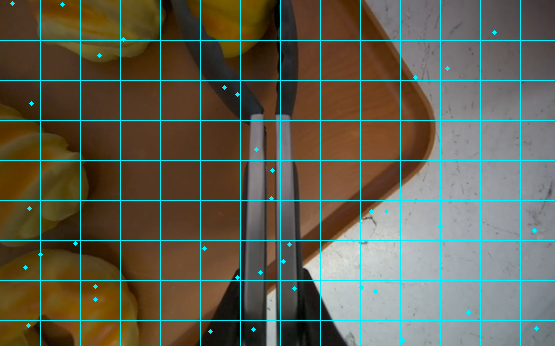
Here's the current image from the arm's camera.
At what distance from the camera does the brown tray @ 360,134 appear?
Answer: approximately 13.9 centimeters
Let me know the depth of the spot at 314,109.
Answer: approximately 13.7 centimeters
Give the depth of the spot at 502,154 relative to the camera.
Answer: approximately 14.7 centimeters
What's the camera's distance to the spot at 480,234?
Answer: approximately 15.0 centimeters
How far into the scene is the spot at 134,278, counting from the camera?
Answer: approximately 13.8 centimeters
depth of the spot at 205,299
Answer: approximately 14.2 centimeters
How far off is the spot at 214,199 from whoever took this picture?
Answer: approximately 13.8 centimeters
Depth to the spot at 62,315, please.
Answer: approximately 11.5 centimeters
